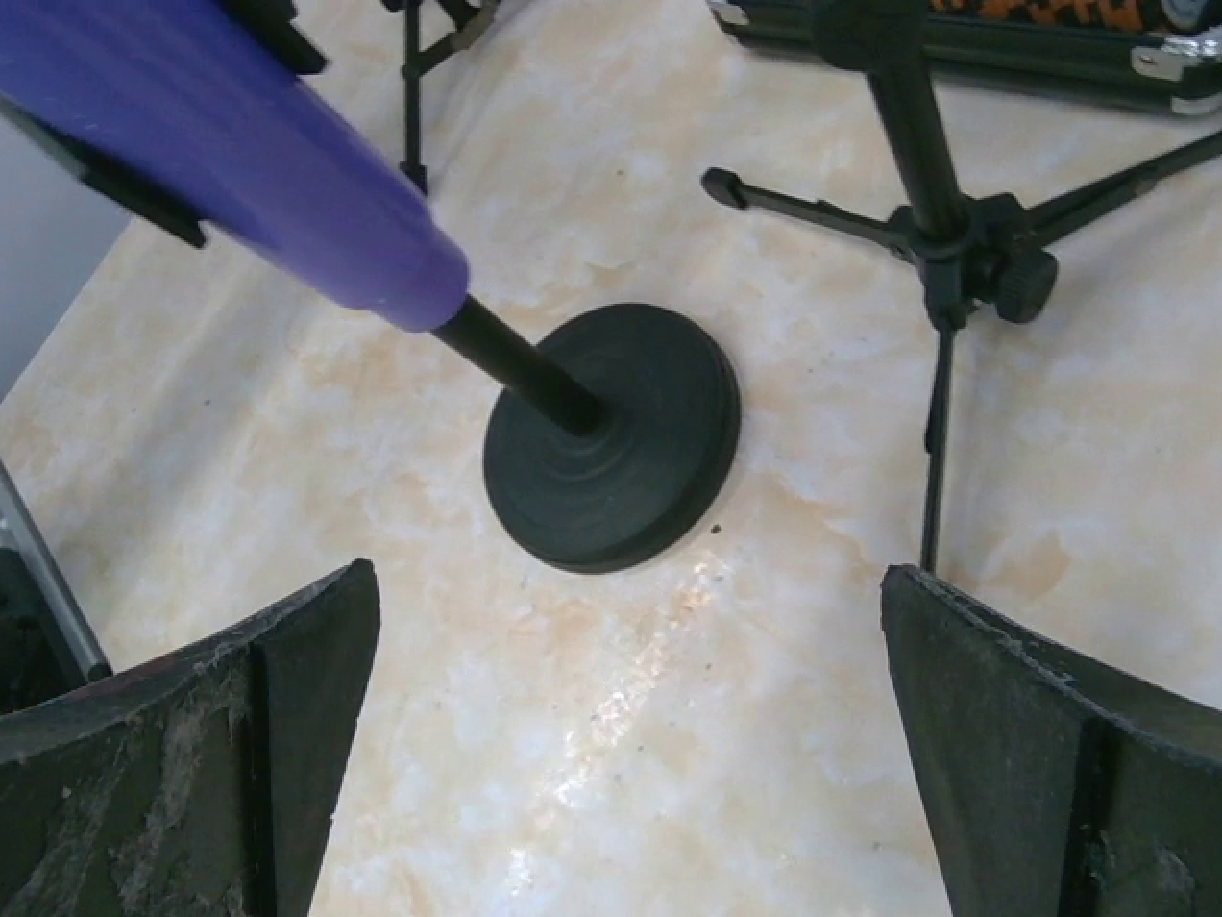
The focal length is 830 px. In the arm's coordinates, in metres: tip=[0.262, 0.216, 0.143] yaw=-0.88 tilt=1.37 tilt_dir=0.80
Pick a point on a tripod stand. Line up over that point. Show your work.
Tripod stand: at (977, 241)
Where the gripper would land: (837, 707)
Error right in the picture ~ 0.068 m
Error up in the picture ~ 0.117 m
Picture right, in the arm's axes = (cos(yaw), sin(yaw)) = (cos(-0.88), sin(-0.88)) = (0.637, -0.771)
Picture up, in the arm's axes = (-sin(yaw), cos(yaw)) = (0.771, 0.637)
Move = error right * picture right + error up * picture up = 0.068 * (0.637, -0.771) + 0.117 * (0.771, 0.637) = (0.134, 0.022) m
Goal = tip + move = (0.262, 0.216) + (0.134, 0.022) = (0.396, 0.238) m
Length of the move = sqrt(0.134**2 + 0.022**2) = 0.136 m
Lined up before moving (within 0.02 m)? 0.136 >= 0.02, so no
